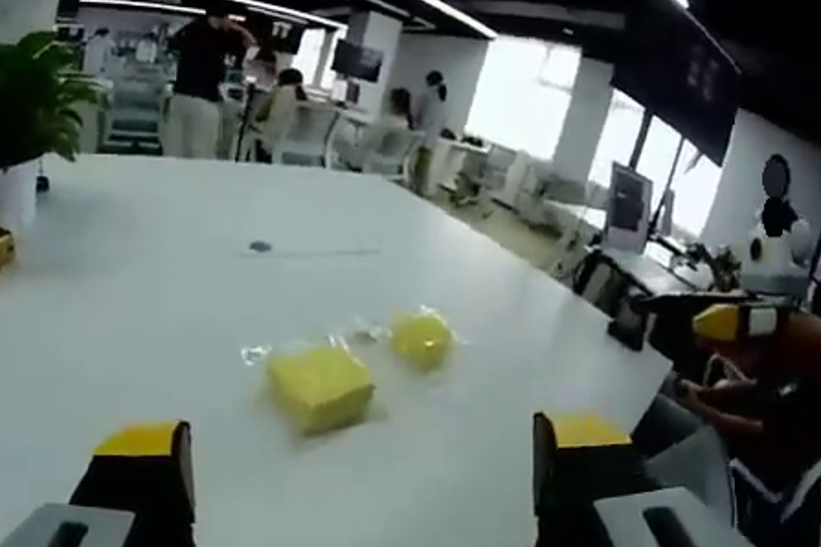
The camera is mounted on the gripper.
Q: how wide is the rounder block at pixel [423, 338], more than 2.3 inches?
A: Yes.
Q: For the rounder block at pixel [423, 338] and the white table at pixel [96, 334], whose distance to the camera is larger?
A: rounder block
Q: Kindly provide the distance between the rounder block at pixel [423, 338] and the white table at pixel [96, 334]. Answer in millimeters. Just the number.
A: 396
